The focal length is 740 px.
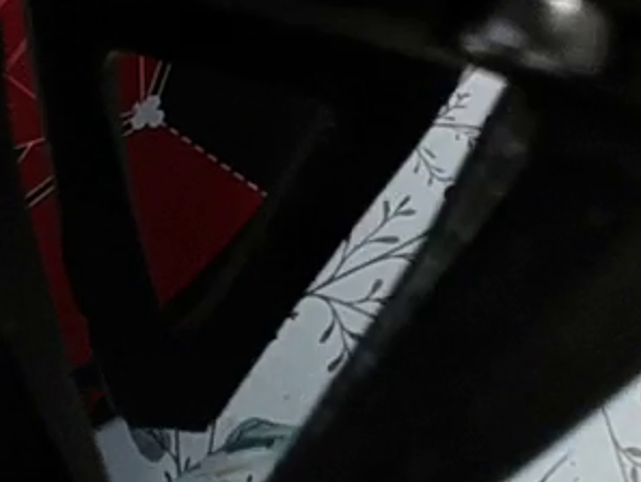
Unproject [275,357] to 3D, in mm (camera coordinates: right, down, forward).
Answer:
(-17, 43, 270)

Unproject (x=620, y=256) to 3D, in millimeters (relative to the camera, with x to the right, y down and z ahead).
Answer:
(15, 1, 35)

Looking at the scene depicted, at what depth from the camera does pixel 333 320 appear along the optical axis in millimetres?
268

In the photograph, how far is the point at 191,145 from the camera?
0.300 m

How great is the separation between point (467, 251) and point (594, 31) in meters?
0.017

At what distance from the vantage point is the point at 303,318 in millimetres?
271

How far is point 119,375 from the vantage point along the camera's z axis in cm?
10.3

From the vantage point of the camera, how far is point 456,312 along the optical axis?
4.2 cm

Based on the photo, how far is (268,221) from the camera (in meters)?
0.103

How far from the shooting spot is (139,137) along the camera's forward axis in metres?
0.308

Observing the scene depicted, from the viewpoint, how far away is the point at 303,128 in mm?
287

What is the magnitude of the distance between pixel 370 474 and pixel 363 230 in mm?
231

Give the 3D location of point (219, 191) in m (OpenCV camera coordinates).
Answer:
(-0.040, -0.020, 0.291)

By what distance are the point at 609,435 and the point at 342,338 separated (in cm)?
10.2

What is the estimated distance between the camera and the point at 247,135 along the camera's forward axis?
294mm
